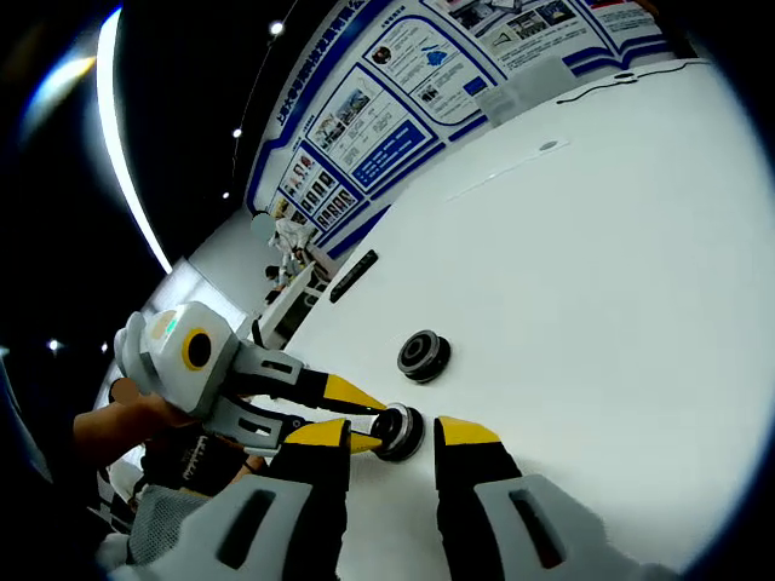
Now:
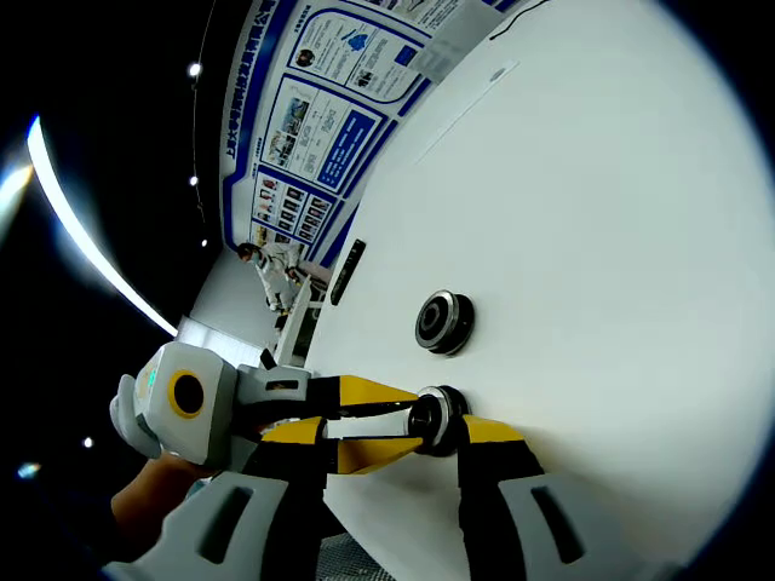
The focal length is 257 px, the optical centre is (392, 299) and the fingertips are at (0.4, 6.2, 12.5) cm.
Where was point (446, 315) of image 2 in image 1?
[427, 351]
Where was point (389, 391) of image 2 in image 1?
[365, 397]
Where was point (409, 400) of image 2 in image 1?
[379, 408]
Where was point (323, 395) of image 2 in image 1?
[311, 385]
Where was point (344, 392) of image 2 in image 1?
[329, 388]
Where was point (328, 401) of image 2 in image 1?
[314, 391]
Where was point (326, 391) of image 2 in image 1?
[314, 382]
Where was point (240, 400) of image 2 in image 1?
[236, 367]
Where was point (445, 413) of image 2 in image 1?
[404, 427]
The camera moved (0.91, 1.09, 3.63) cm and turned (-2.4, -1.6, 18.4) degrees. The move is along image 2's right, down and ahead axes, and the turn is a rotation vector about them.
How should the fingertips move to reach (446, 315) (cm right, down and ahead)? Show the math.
Same point in image 1: (427, 351)
Lens distortion: small
Without the rotation = (427, 351) rotated by (2.4, 1.6, -18.4) degrees = (447, 326)
Disparity in y = 326 − 315 = 11 px
Pixels from centre = 326 − 299 = 27 px
Depth = (focal length × move down − pixels from centre × move ahead) / disparity = (257 × 1.09 − 27 × 3.63) / 11 = (280.13 − 98.01) / 11 = 182.12 / 11 = 16.6 cm
Right of the camera = (x − centre x) × depth / focal length = (446 − 392) × 16.6 / 257 = 3.5 cm
Down from the camera = (y − centre y) × depth / focal length = (315 − 299) × 16.6 / 257 = 1.0 cm
From the fingertips = (right, down, depth) − fingertips = (3.5, 1.0, 16.6) − (0.4, 6.2, 12.5) = (3.1, -5.2, 4.1) cm
If I closed now, would that point be between the fingertips? no
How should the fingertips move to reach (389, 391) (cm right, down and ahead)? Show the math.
Same point in image 1: (365, 397)
Lens distortion: small
Without the rotation = (365, 397) rotated by (2.4, 1.6, -18.4) degrees = (403, 387)
Disparity in x = 403 − 389 = 14 px
Pixels from centre = 403 − 392 = 11 px
Depth = (focal length × move right − pixels from centre × move ahead) / disparity = (257 × 0.91 − 11 × 3.63) / 14 = (233.87 − 39.93) / 14 = 193.94 / 14 = 13.9 cm
Right of the camera ≈ -0.2 cm
Down from the camera ≈ 5.2 cm
From the fingertips = (right, down, depth) − fingertips = (-0.2, 5.2, 13.9) − (0.4, 6.2, 12.5) = (-0.6, -1.0, 1.4) cm
If I closed now, would that point be between the fingertips? maybe
